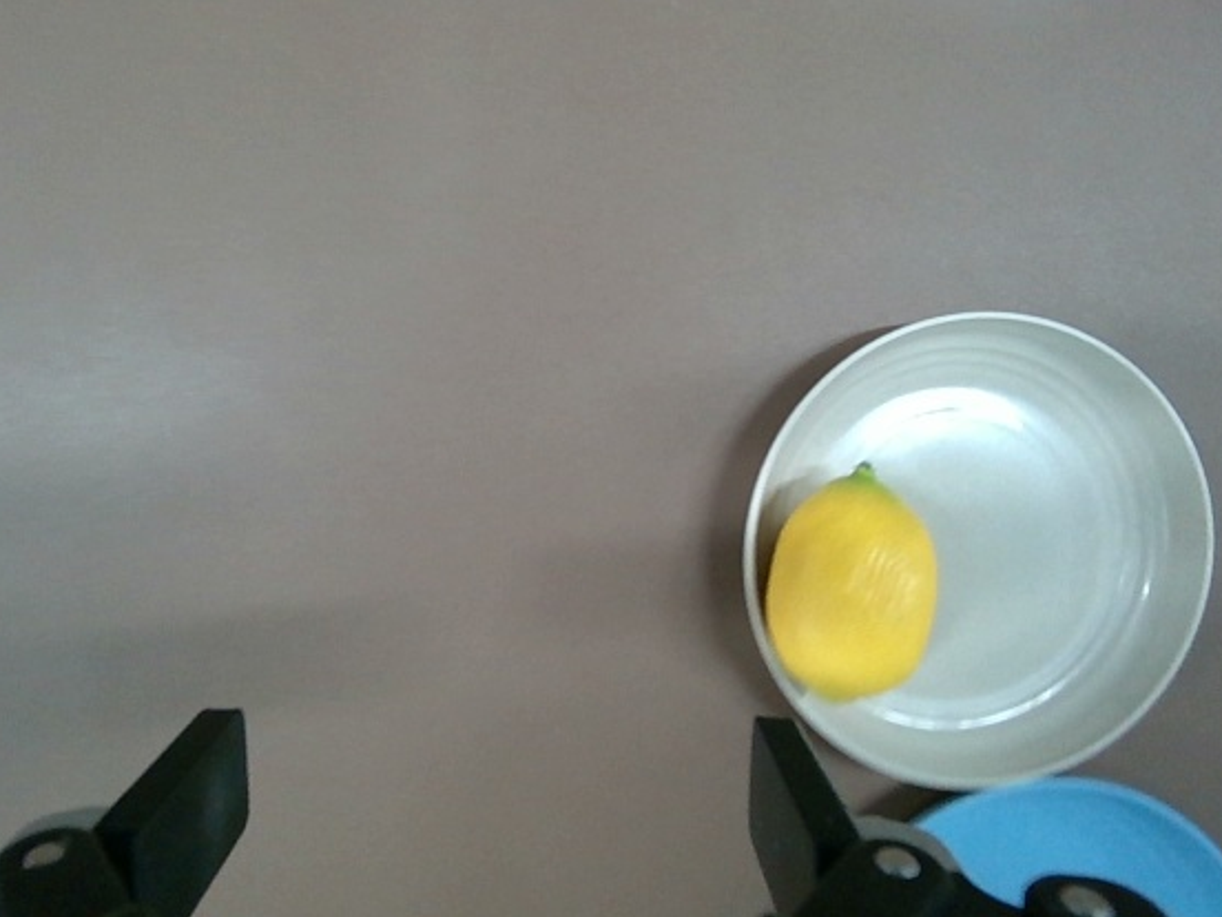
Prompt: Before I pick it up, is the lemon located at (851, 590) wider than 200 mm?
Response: No

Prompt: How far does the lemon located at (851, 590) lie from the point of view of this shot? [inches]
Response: 12.2 in

